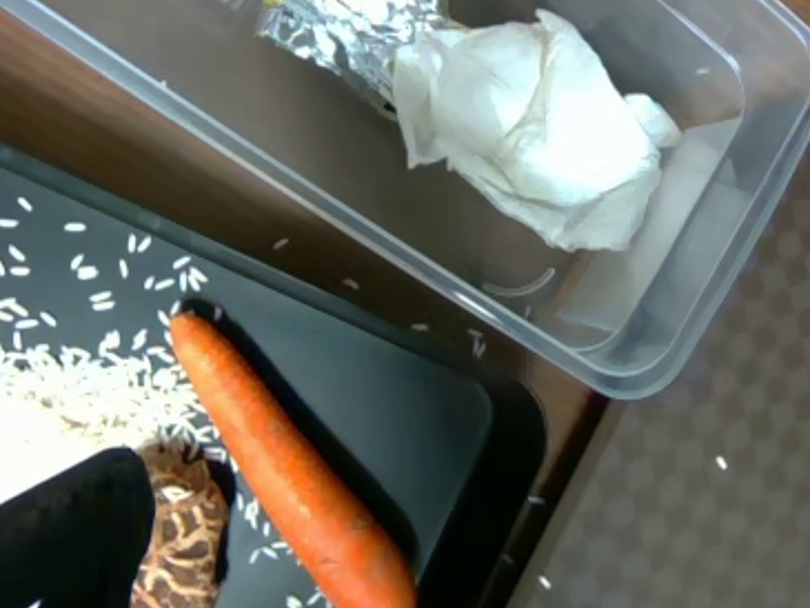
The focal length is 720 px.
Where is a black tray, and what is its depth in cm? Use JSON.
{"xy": [407, 404], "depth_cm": 28.5}
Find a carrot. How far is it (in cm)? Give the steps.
Pixel: (347, 553)
Endpoints: (257, 496), (314, 451)
Span in pixels = sqrt((314 - 257)^2 + (496 - 451)^2) = 73 px
Real span ≈ 2.5 cm
Distance from the camera = focal length * real span / span in pixels = 720 * 2.5 / 73 = 24.7 cm
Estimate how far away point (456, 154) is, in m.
0.258
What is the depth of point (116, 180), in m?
0.263
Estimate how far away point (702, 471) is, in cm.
31.8
